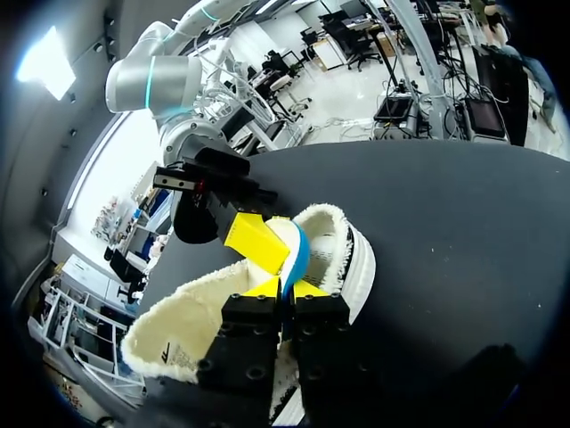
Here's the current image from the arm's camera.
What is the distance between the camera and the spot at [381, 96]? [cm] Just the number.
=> 95.3
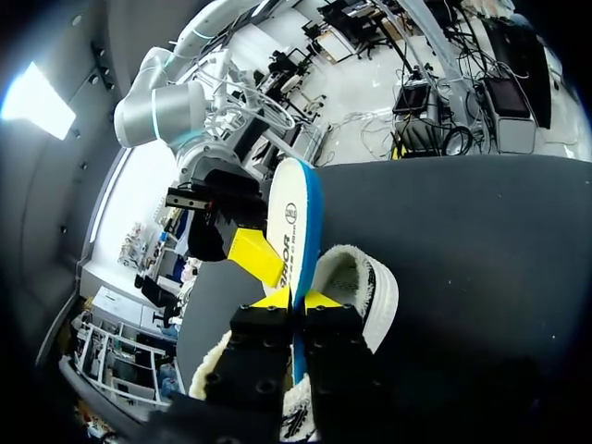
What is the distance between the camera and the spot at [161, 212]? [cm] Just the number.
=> 362.8
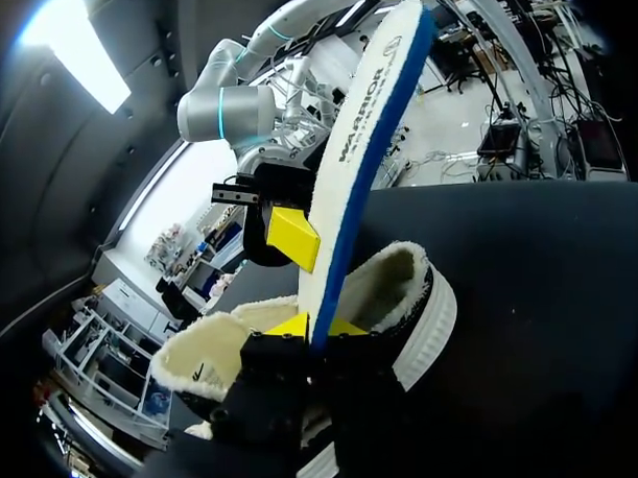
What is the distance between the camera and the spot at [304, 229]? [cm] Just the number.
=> 11.5
